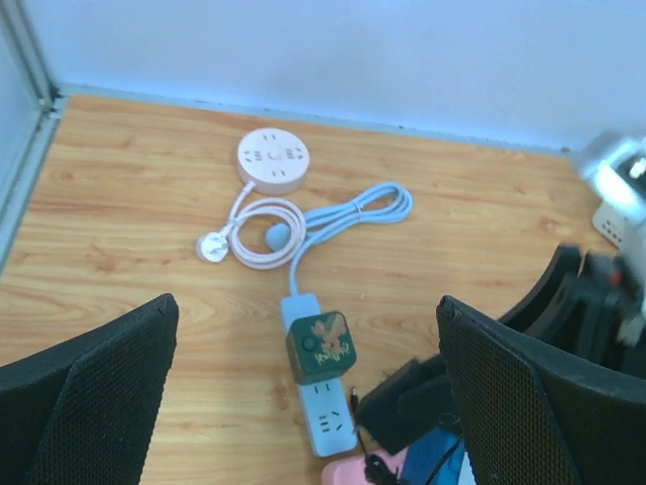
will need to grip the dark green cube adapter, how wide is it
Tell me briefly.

0.063 metres wide.

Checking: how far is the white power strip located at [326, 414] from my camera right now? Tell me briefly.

The camera is 0.449 metres from the white power strip located at [326, 414].

